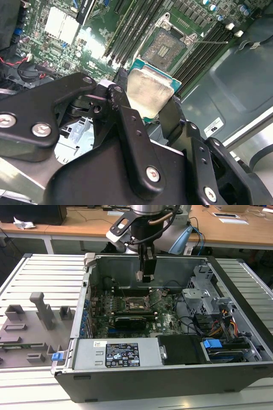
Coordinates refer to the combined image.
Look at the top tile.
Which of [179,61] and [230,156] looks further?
[179,61]

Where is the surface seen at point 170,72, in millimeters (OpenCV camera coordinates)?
(64, -52, 308)

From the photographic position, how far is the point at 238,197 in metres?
0.084

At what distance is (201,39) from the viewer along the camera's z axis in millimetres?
276

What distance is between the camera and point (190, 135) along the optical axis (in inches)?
4.22

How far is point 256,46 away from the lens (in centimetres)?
23.7

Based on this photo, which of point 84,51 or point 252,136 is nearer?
point 252,136

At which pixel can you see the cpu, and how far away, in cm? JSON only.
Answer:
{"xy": [146, 91], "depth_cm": 14.5}

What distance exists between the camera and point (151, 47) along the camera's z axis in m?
0.281

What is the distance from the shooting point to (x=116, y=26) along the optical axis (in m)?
0.266

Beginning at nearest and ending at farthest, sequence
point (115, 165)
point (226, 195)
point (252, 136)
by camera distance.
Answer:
point (115, 165)
point (226, 195)
point (252, 136)

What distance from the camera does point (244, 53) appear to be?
256mm

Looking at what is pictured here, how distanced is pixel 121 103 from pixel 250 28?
273 mm

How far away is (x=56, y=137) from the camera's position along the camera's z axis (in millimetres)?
62

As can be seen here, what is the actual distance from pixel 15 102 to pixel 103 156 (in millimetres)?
40

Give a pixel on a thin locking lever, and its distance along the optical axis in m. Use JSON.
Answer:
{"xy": [212, 42], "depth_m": 0.275}

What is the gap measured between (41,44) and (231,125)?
314mm

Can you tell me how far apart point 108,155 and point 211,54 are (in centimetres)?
27.9

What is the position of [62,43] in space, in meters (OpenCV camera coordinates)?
(-0.122, -0.098, 0.281)
